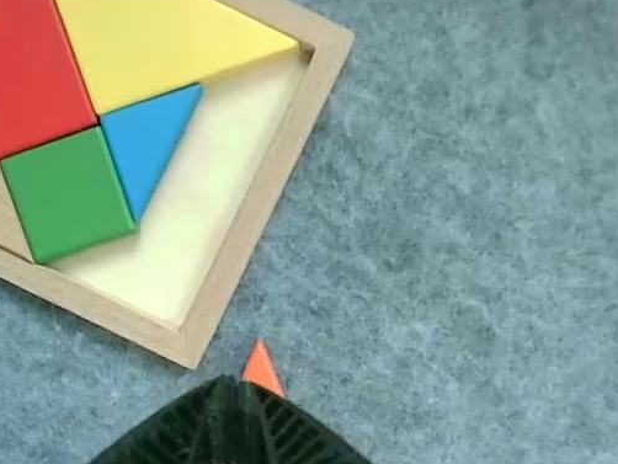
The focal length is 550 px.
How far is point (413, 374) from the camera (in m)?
0.194
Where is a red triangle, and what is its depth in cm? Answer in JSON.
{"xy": [16, 96], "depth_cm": 17.8}
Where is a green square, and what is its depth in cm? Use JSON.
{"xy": [65, 188], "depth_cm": 18.0}
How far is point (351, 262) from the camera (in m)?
0.190
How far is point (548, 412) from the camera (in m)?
0.194
